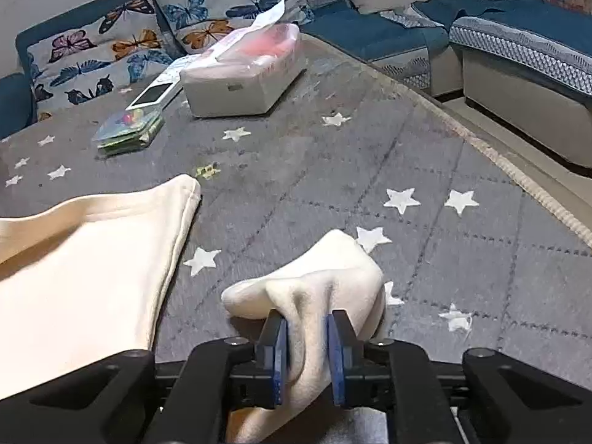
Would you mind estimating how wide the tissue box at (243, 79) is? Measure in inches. Looks like 3 inches.
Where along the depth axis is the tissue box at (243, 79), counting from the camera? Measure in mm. 409 millimetres.
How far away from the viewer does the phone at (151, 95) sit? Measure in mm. Its depth is about 513 millimetres.
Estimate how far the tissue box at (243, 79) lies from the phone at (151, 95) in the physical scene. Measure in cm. About 16 centimetres apart.
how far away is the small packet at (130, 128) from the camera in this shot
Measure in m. About 0.43 metres.
